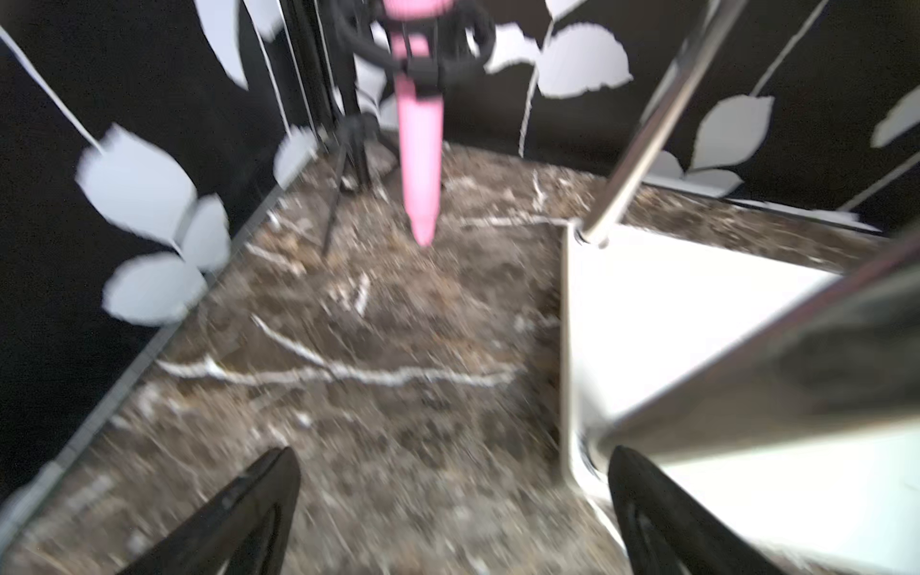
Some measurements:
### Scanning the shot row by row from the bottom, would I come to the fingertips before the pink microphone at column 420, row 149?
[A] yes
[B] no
A

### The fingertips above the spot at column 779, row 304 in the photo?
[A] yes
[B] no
B

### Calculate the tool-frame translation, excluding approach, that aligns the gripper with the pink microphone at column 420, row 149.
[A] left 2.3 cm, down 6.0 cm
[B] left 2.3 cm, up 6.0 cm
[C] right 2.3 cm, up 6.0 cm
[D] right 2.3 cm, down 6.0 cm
B

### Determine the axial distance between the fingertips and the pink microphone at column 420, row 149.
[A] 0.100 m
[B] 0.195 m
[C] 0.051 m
B

